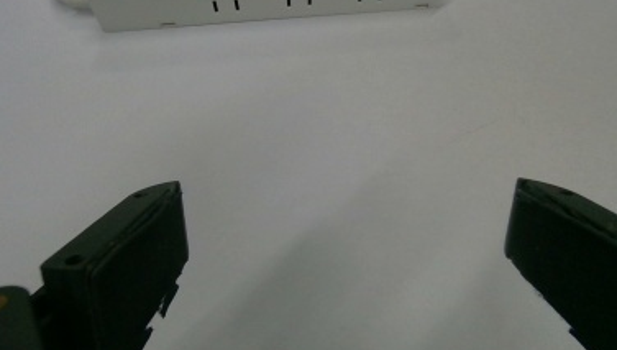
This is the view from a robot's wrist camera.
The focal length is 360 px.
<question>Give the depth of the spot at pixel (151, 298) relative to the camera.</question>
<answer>7.5 cm.</answer>
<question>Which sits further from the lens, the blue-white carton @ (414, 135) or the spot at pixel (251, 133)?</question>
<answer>No blue-white carton in view, so I can't say.</answer>
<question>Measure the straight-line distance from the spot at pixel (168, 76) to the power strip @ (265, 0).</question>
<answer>7.3 cm.</answer>
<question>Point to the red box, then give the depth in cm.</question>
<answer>No red box in view, so I can't say.</answer>
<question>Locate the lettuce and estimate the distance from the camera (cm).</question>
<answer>No lettuce in view, so I can't say.</answer>
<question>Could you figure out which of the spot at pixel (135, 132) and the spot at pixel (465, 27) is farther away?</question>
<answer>The spot at pixel (465, 27).</answer>
